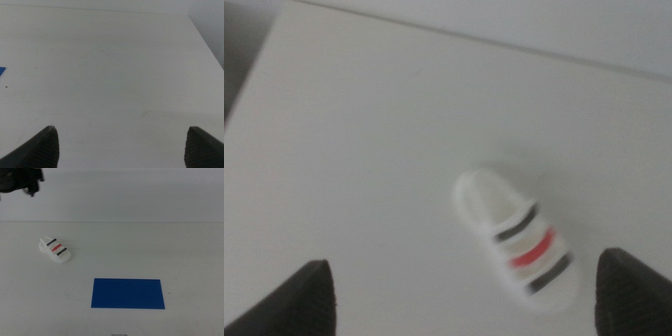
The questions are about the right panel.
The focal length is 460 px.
| left/right shift for the shoe at pixel (521, 239) | right 45 mm |
| approach-axis distance from the jaw tips to the shoe at pixel (521, 239) | 195 mm |
